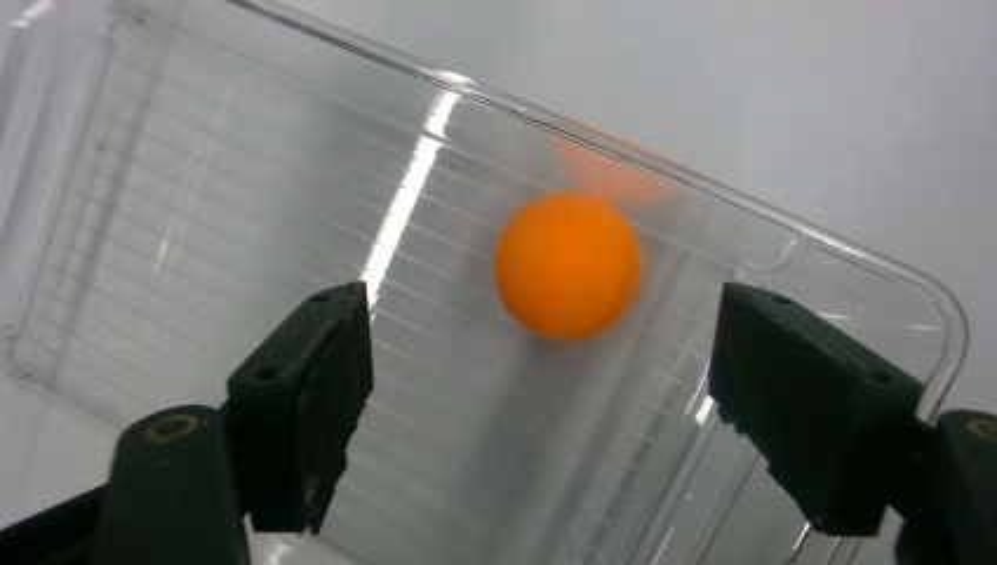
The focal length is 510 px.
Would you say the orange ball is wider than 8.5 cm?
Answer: No.
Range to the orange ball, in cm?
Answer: 12 cm.
